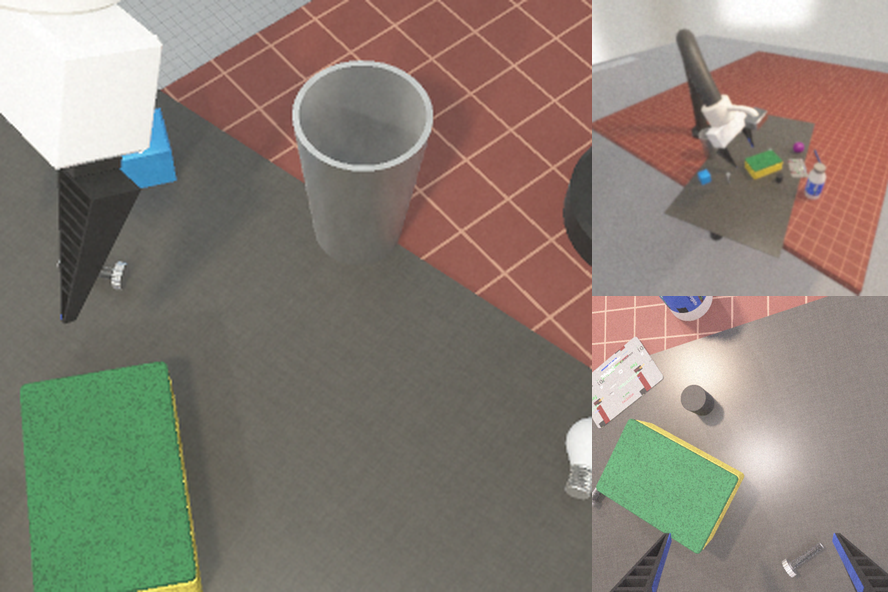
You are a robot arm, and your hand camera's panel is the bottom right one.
[request] distance the sponge near column 669, row 483 and the card near column 619, row 382
(in inches) Round it.
[reply] 5
[request] Distance of the card near column 619, row 382 from the lens, in inches? Round it.
[reply] 10
[request] Quick one: depth of the sponge near column 669, row 483, in inches? Round it.
[reply] 8
[request] Give the depth of the bolt near column 800, row 559 relative to the camera. (in inches) Round it.
[reply] 9
[request] Less than 10 inches from the camera: is that where the cylinder near column 697, row 400 is? (yes/no)
[reply] Yes.
[request] Looking at this photo, what's the depth of point column 687, row 399, in inches? Round it.
[reply] 9
[request] Work out how far point column 710, row 583 is from the camera's viewpoint. (in inches) Round it.
[reply] 9
